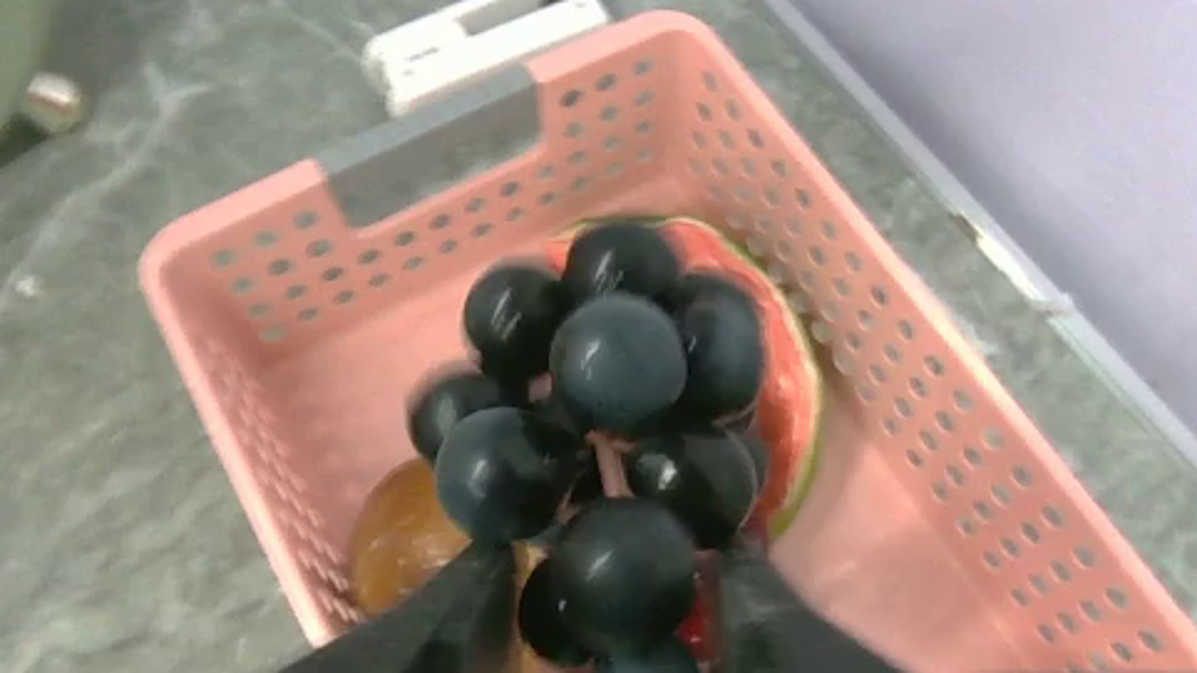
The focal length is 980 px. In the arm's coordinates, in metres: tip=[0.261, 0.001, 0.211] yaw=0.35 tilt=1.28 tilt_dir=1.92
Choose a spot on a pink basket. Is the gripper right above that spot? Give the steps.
Pink basket: pixel (947, 537)
Where the gripper would land: (634, 542)
Error right in the image: about 0.110 m
Error up in the image: about 0.061 m
Image right, in the arm's axes = (cos(yaw), sin(yaw)) = (cos(0.35), sin(0.35)) = (0.939, 0.343)
Image up, in the arm's axes = (-sin(yaw), cos(yaw)) = (-0.343, 0.939)
Move = error right * image right + error up * image up = 0.110 * (0.939, 0.343) + 0.061 * (-0.343, 0.939) = (0.082, 0.095) m
Goal = tip + move = (0.261, 0.001) + (0.082, 0.095) = (0.343, 0.096) m
Length of the move = sqrt(0.082^2 + 0.095^2) = 0.125 m
Lined up (within 0.02 m)? 0.125 >= 0.02, so no
